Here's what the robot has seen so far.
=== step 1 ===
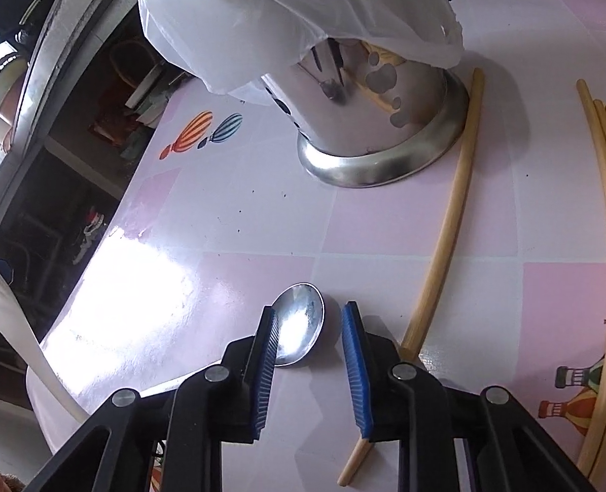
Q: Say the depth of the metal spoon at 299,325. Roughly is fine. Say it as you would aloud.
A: Fourteen centimetres
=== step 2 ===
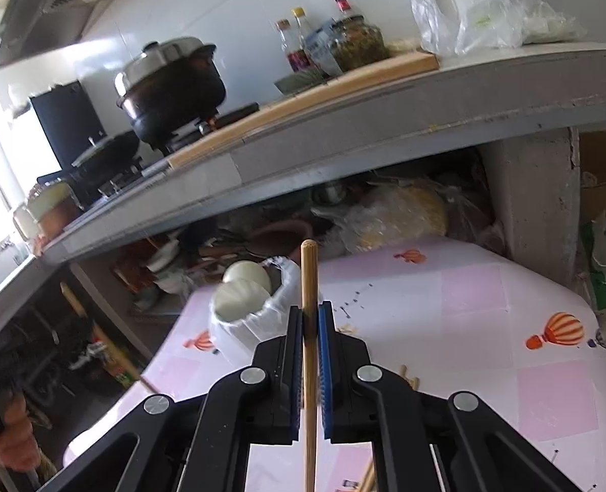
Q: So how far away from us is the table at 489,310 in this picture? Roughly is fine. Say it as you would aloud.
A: Thirty-seven centimetres
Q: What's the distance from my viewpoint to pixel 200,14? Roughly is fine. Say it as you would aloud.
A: Eighty centimetres
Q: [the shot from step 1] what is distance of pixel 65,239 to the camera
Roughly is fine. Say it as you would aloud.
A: One hundred fifteen centimetres
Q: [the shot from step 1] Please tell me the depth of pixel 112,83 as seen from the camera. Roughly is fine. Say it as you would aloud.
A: Eighty-five centimetres
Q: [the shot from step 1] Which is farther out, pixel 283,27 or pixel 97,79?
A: Pixel 97,79
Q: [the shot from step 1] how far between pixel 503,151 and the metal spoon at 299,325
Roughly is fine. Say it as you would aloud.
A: Thirteen centimetres
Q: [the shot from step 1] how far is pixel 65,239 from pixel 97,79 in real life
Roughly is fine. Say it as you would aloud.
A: Seventy-six centimetres
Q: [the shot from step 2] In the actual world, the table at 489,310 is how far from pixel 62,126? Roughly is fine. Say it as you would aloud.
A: One hundred fifty-nine centimetres
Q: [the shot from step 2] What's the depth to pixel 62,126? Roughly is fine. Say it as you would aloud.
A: One hundred centimetres
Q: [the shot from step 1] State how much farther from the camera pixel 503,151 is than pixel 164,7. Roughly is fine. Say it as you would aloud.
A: Four centimetres
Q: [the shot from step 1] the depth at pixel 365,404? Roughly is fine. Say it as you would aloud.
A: Seven centimetres
